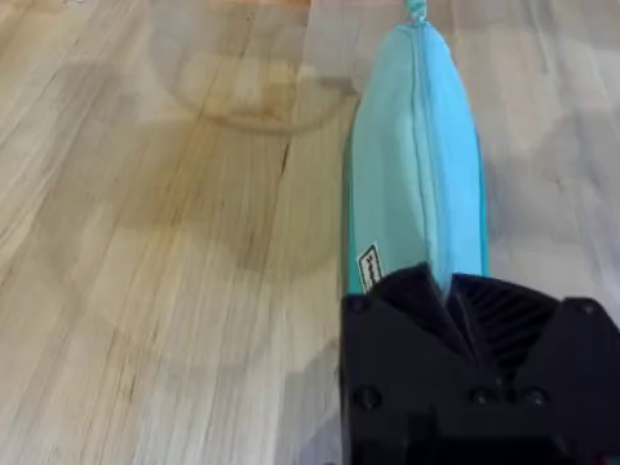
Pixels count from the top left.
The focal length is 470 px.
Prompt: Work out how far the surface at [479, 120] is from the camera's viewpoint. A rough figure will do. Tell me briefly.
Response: Estimated at 375 mm.

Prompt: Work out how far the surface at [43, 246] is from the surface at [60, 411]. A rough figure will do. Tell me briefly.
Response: Just about 96 mm.

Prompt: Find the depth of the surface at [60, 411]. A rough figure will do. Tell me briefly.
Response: 236 mm or so.

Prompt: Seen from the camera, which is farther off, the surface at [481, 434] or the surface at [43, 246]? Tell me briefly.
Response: The surface at [43, 246].

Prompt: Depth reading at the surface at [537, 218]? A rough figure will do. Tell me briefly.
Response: I'd say 330 mm.

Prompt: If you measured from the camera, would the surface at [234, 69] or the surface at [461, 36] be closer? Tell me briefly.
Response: The surface at [234, 69] is closer to the camera.

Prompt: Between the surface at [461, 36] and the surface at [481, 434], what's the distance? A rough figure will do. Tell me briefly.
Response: Looks like 415 mm.

